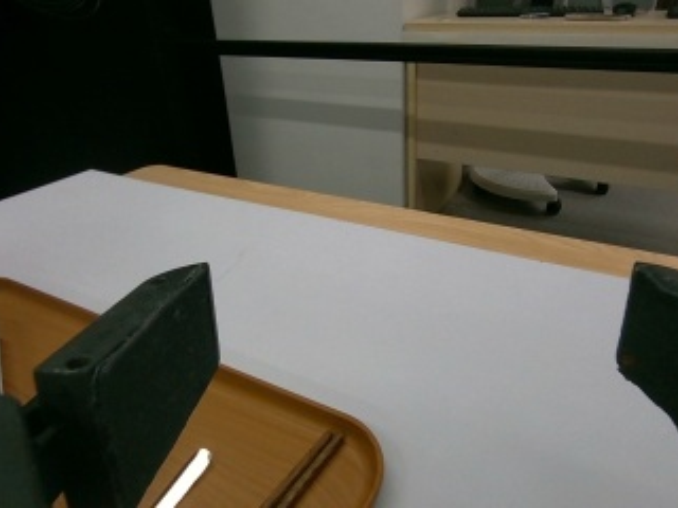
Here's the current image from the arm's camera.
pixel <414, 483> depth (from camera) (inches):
8.5
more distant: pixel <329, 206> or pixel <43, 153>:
pixel <43, 153>
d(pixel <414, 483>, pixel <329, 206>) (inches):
14.9
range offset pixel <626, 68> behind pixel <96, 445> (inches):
31.0
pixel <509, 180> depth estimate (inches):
72.2
